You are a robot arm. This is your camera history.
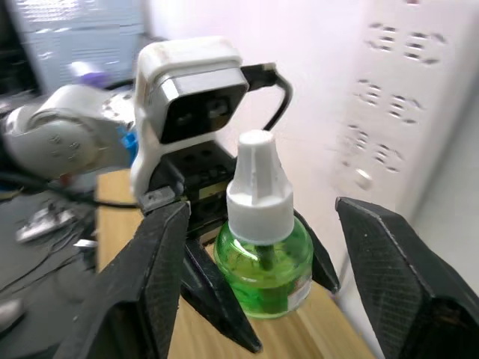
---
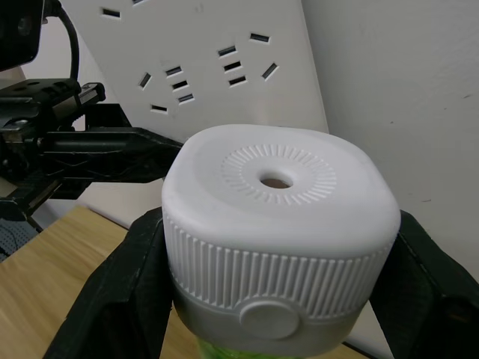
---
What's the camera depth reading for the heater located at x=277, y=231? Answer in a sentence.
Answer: In this image, the depth of the heater located at x=277, y=231 is roughly 5.9 cm.
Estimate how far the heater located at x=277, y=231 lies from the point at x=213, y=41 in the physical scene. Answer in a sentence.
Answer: The 3D distance between the point at x=213, y=41 and the heater located at x=277, y=231 comes to 8.7 cm.
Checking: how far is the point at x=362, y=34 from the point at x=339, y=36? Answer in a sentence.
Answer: The estimated distance from the point at x=339, y=36 to the point at x=362, y=34 is 1.1 cm.
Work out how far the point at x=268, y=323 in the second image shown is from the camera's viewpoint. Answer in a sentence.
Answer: The range from the camera to the point at x=268, y=323 in the second image shown is 6.6 cm.
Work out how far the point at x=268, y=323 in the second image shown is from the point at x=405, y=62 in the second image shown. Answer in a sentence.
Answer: Taking depth into account, the point at x=268, y=323 in the second image shown and the point at x=405, y=62 in the second image shown are 14.1 cm apart.
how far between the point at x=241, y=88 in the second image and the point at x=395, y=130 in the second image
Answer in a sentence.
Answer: The point at x=241, y=88 in the second image and the point at x=395, y=130 in the second image are 9.8 cm apart.
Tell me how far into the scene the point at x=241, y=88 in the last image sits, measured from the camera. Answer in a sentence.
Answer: The point at x=241, y=88 in the last image sits 12.6 cm from the camera.
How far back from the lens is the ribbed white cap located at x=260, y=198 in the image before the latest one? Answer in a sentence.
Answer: Measured from the camera, the ribbed white cap located at x=260, y=198 in the image before the latest one is 9.9 cm away.
